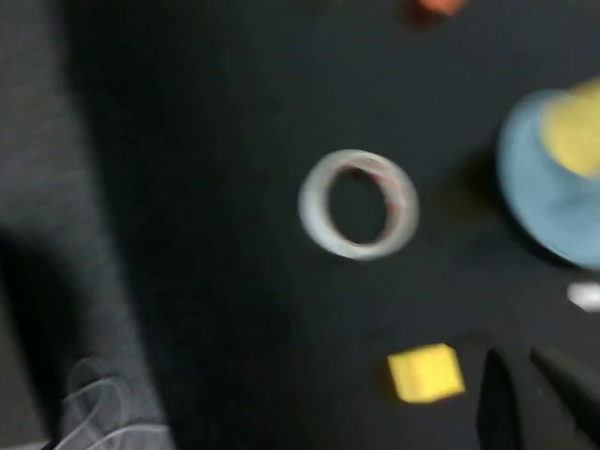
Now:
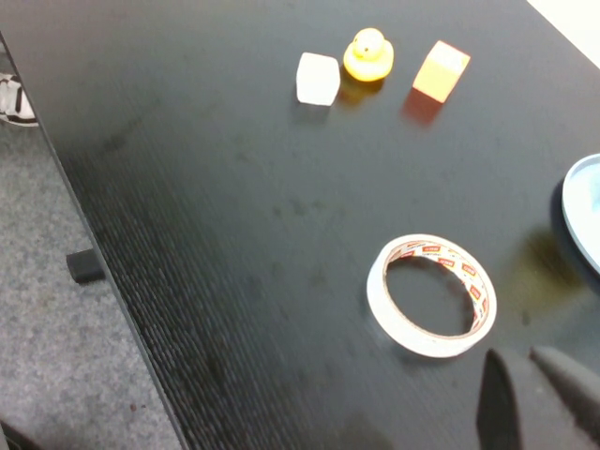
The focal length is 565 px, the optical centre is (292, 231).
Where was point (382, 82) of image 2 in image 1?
out of view
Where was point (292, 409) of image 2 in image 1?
[221, 283]
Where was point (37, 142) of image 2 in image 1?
out of view
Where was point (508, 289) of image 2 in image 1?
[423, 206]
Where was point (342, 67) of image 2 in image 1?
out of view
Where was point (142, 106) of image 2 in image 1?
out of view
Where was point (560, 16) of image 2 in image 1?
out of view
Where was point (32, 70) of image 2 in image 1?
out of view
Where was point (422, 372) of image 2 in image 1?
[331, 267]
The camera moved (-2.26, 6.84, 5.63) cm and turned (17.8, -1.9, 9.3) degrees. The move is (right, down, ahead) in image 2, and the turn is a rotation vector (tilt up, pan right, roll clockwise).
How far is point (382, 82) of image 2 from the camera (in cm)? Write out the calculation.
Match in image 1: out of view, so can't triangulate
Estimated depth ≈ 52.5 cm
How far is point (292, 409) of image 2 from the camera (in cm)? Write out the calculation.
Match in image 1: (221, 283)
Lens distortion: small
Corrected for the turn = (221, 283) rotated by (-17.8, 1.9, -9.3) degrees = (260, 481)
Shift in y = 481 − 409 = 72 px
Pixels from centre = 481 − 231 = 250 px
Depth = (focal length × move down − pixels from centre × move ahead) ÷ shift = (565 × 6.84 − 250 × 5.63) ÷ 72 = (3864.6 − 1407.5) ÷ 72 = 2457.1 ÷ 72 = 34.1 cm
